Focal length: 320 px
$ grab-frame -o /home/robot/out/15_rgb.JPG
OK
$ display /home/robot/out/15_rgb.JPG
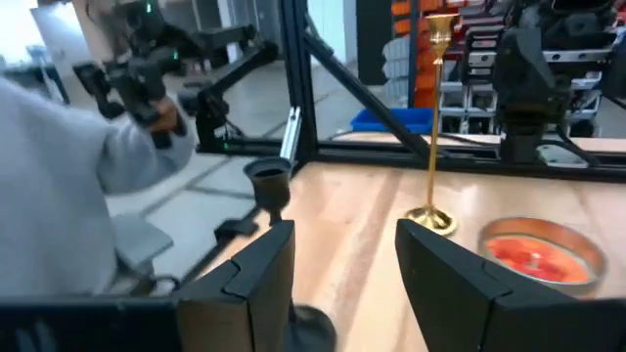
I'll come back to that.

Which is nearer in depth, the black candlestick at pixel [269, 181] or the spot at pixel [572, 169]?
the black candlestick at pixel [269, 181]

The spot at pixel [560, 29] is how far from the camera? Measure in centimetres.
approximately 29.8 cm

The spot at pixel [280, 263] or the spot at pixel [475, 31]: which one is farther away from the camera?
the spot at pixel [475, 31]

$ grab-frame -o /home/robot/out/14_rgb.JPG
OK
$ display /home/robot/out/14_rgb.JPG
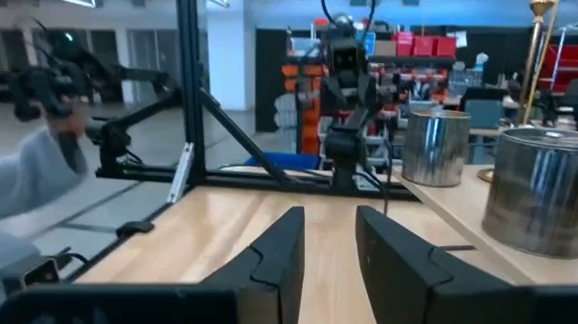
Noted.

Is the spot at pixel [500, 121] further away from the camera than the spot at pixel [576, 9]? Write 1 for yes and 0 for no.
0

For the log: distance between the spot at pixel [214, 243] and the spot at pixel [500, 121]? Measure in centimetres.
approximately 215.1 cm

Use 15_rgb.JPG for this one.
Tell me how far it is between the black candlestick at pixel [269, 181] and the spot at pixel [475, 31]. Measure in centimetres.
approximately 27.6 cm

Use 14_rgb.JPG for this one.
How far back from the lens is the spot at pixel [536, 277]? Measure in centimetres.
approximately 22.3 cm

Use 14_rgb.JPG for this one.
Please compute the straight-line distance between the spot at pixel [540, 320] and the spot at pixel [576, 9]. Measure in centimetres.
approximately 562.7 cm

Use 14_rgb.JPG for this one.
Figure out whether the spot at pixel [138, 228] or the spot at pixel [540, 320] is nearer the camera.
the spot at pixel [540, 320]

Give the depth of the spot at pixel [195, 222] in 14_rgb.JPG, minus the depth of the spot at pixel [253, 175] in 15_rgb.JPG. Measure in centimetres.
41.1 cm

